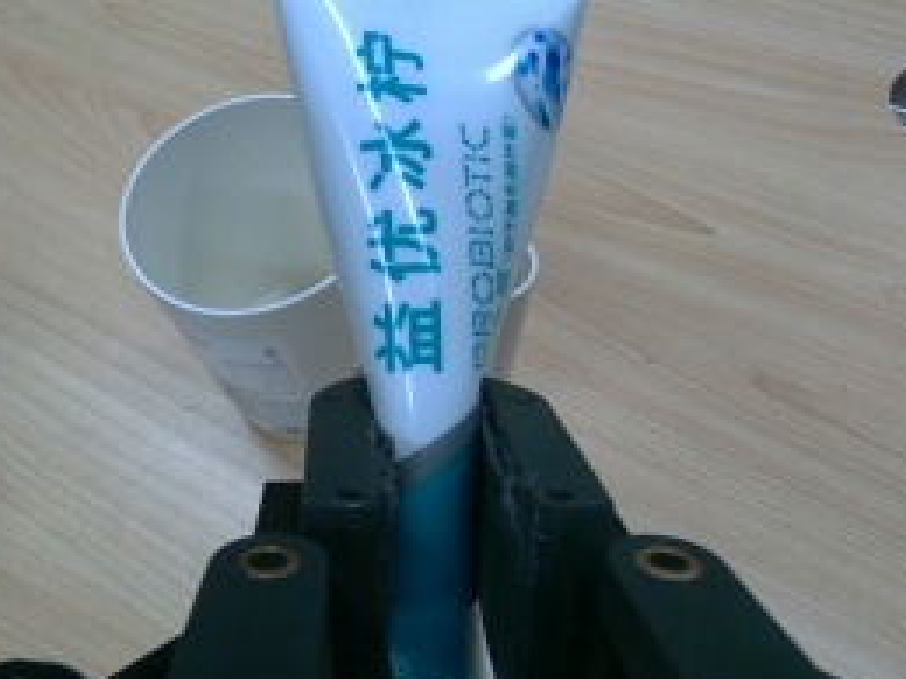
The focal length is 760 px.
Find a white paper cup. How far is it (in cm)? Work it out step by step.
Pixel: (225, 271)
Edges: (196, 118), (269, 432)
Apparent size = √((269 − 196)² + (432 − 118)²) = 322 px
True size ≈ 10.4 cm
Depth = focal length × true size / apparent size = 760 × 10.4 / 322 = 24.5 cm
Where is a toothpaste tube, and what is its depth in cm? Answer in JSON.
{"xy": [439, 166], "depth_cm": 8.8}
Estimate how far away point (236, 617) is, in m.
0.062
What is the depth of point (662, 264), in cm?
29.3
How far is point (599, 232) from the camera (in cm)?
30.3
